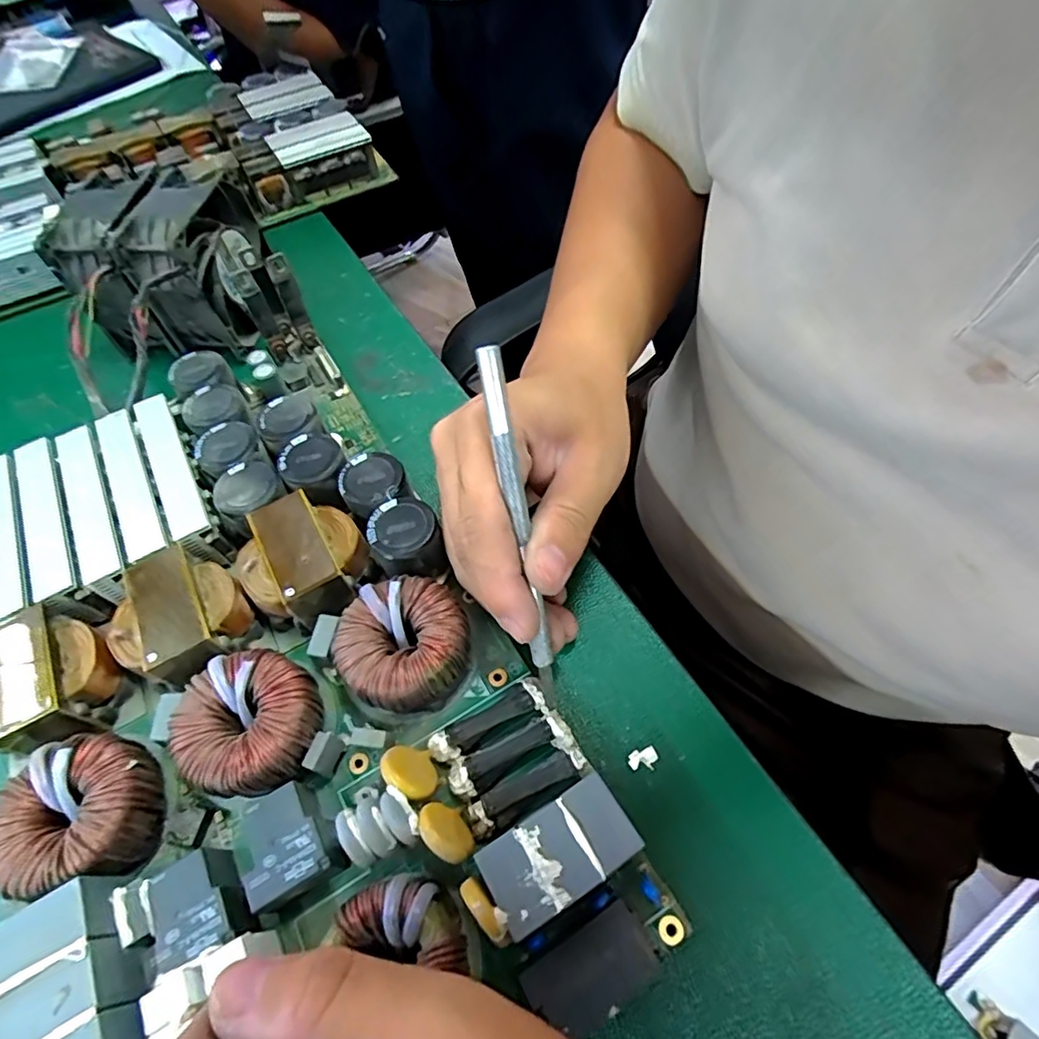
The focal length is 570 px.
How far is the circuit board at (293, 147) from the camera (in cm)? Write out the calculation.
Endpoints: (231, 159), (364, 115)
Physical size ≈ 11.7 cm
Apparent size = √((364 - 231)² + (159 - 115)²) = 140 px
Depth = focal length × physical size / apparent size = 570 × 11.7 / 140 = 47.6 cm
